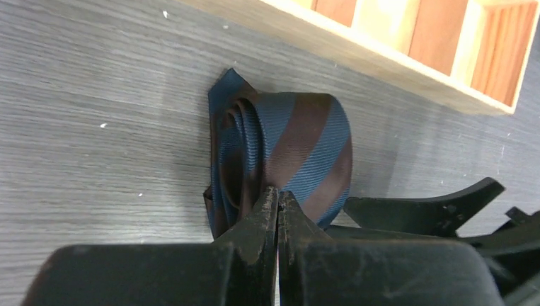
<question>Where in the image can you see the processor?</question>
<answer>This photo doesn't show any processor.</answer>
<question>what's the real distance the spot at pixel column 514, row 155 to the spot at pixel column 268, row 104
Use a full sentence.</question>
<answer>The spot at pixel column 514, row 155 and the spot at pixel column 268, row 104 sit about 414 mm from each other.</answer>
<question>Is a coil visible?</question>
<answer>Yes.</answer>
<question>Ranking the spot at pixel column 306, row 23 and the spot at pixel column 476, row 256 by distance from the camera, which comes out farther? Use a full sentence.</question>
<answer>Of the two, the spot at pixel column 306, row 23 and the spot at pixel column 476, row 256, the farther is the spot at pixel column 306, row 23.</answer>
